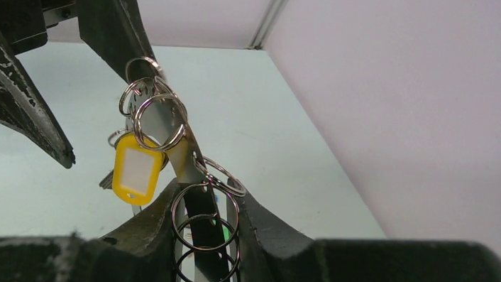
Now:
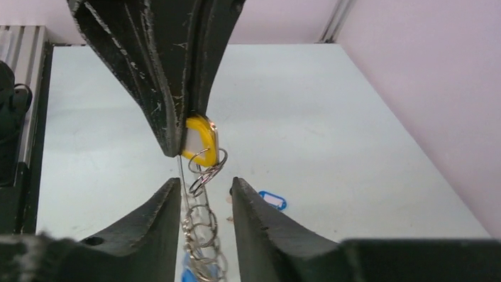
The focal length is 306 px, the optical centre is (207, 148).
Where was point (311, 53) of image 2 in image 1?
[242, 58]
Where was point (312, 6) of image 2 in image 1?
[243, 14]
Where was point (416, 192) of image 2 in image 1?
[323, 185]
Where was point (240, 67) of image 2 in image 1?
[177, 69]
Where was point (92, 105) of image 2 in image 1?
hidden
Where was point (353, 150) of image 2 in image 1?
[275, 149]
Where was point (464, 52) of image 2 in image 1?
[360, 69]
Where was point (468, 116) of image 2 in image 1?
[362, 121]
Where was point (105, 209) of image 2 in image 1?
[44, 211]
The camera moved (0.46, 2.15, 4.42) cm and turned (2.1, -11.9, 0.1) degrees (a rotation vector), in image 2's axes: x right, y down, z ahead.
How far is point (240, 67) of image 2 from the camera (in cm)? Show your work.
Match in image 1: (177, 69)
Lens distortion: small
Without the rotation = (177, 69) rotated by (-2.1, 11.9, -0.1) degrees = (241, 81)
Shift in y = 81 - 67 = 14 px
Pixels from centre = 81 - 148 = -67 px
Depth = (focal length × move down - pixels from centre × move ahead) / shift = (306 × 2.15 - (-67) × 4.42) / 14 = (657.9 - (-296.14)) / 14 = 954.04 / 14 = 68.1 cm
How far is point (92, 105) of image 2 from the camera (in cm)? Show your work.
Match in image 1: hidden, so can't triangulate
Depth by eye ≈ 55.6 cm
